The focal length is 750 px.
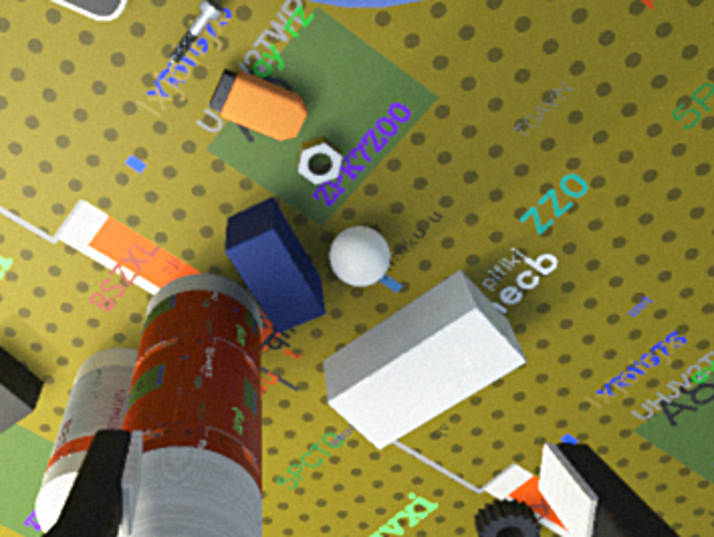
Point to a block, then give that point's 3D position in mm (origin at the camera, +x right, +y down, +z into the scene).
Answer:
[275,265], at (-40, -2, 365)

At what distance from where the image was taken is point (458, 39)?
1.140 feet

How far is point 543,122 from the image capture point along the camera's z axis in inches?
14.80

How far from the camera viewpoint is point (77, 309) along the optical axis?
0.406 meters

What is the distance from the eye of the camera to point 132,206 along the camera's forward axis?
0.375 meters

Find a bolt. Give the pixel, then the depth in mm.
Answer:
[198, 27], 319 mm

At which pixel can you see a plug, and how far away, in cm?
[259, 105], 34.1 cm

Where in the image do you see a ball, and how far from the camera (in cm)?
(360,255), 37.4 cm

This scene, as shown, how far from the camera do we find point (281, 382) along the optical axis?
0.450m

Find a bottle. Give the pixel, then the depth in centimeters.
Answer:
(190, 495), 28.4 centimeters

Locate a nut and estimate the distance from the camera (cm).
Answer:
(321, 170), 37.1 cm
